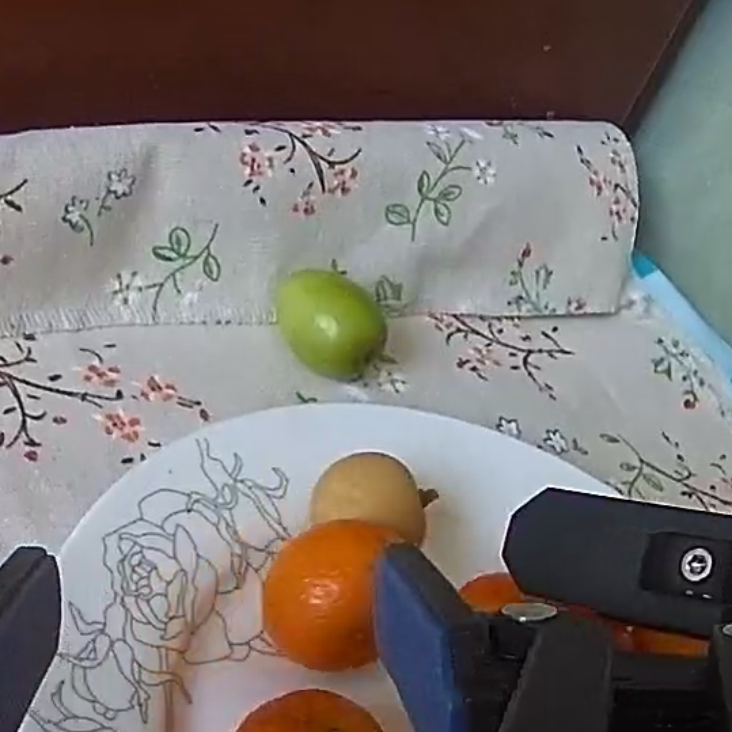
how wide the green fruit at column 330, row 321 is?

3.4 cm

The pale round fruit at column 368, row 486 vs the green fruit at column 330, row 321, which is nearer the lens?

the pale round fruit

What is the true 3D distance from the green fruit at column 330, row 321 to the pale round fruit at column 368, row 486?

6.8 cm

